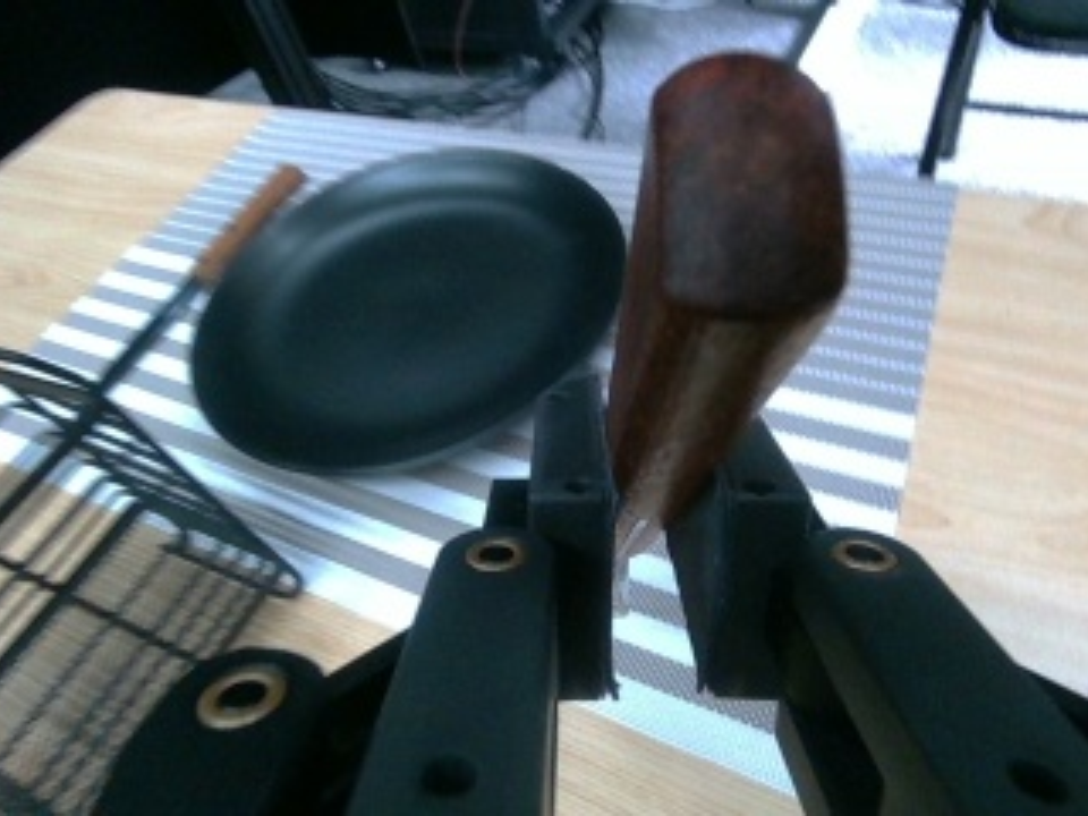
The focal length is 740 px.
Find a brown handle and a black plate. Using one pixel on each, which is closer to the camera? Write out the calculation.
Brown handle: pixel (287, 178), depth: about 45.8 cm
Black plate: pixel (406, 311), depth: about 36.6 cm
Comparison: 36.6 < 45.8
Closer: black plate
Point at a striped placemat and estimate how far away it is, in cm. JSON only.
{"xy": [362, 528], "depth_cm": 30.4}
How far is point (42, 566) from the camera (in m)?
0.322
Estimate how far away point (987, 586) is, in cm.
24.6
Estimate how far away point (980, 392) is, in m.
0.291
